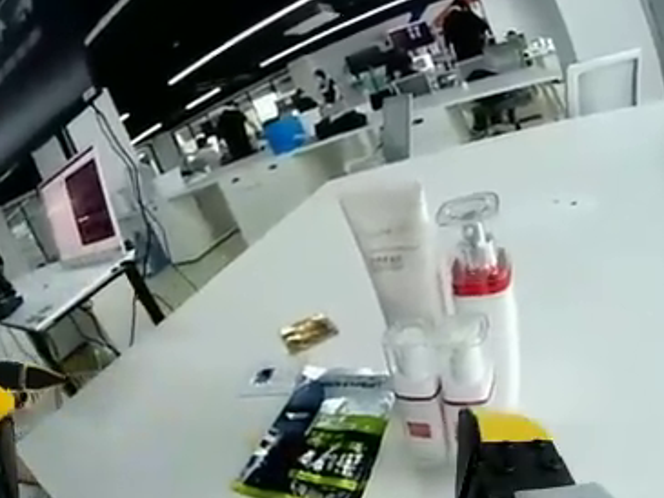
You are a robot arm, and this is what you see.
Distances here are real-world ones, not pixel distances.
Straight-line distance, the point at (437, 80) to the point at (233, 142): 2.7 metres.
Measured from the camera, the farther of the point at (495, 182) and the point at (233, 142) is the point at (233, 142).
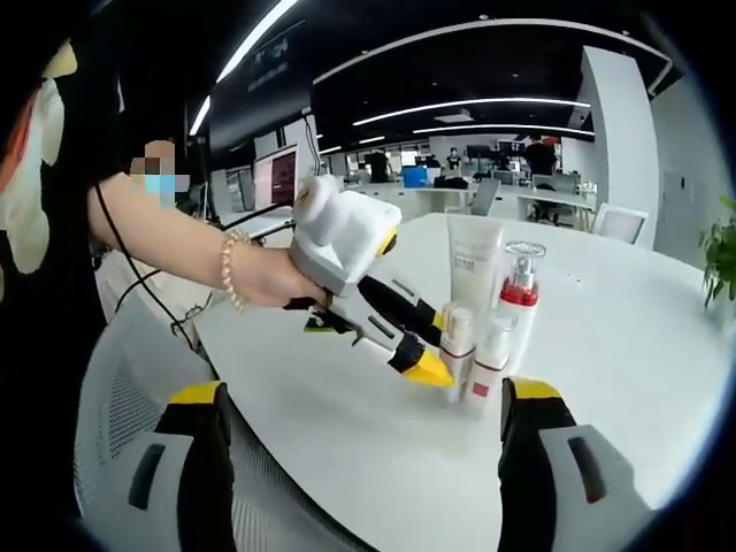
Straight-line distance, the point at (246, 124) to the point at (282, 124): 0.2 metres.
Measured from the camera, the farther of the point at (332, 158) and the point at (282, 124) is the point at (332, 158).
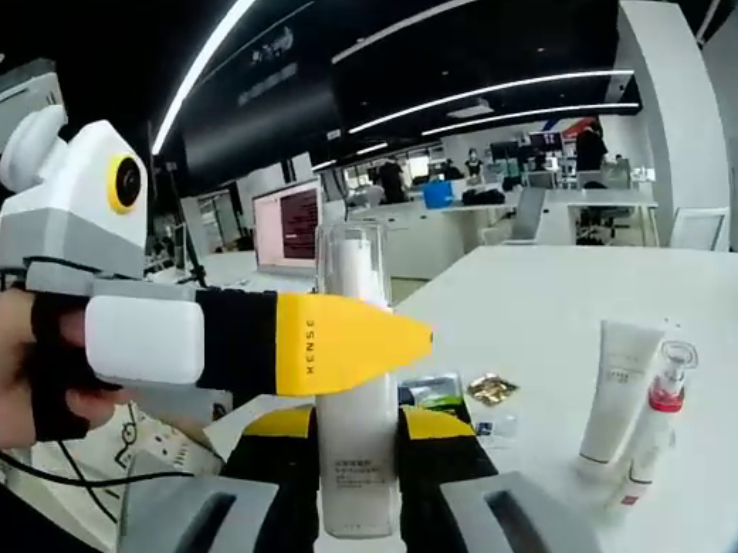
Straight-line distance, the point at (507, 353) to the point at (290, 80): 0.7 metres.
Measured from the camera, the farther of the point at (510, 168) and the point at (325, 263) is the point at (510, 168).
